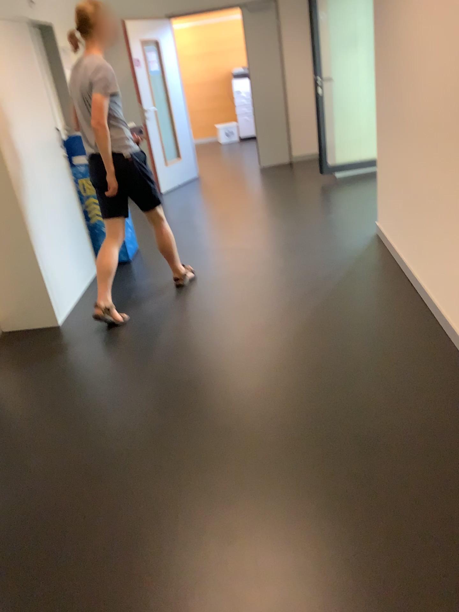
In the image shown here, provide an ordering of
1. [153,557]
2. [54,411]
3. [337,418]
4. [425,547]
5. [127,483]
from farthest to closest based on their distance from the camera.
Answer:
[54,411] > [337,418] > [127,483] > [153,557] > [425,547]

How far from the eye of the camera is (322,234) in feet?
13.8

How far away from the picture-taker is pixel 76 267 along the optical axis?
384cm

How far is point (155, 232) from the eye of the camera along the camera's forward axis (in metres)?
3.46

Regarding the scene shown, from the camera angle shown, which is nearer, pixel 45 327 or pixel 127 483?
pixel 127 483

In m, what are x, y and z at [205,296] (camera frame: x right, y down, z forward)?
(-0.17, -0.05, 3.48)

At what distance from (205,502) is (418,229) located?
1.89m

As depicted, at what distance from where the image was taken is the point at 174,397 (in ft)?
8.18

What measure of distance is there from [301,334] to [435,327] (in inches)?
27.8

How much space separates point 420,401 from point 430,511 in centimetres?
59

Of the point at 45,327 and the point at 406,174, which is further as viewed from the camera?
the point at 45,327

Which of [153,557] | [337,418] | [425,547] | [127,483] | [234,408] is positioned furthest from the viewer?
[234,408]

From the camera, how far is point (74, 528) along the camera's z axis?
73.0 inches

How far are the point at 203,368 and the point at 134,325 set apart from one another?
2.58 feet

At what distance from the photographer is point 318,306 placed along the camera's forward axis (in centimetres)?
311

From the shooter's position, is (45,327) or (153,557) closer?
(153,557)

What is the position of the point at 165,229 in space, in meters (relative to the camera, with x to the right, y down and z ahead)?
(-0.45, -0.51, 3.46)

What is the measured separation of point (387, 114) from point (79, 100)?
76.9 inches

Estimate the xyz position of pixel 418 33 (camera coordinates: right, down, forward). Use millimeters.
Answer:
(925, -1333, 2506)

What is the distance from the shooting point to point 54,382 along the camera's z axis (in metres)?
2.78

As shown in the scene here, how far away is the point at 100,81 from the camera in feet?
9.76

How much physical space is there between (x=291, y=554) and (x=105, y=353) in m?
1.73

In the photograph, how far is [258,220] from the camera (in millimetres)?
4848
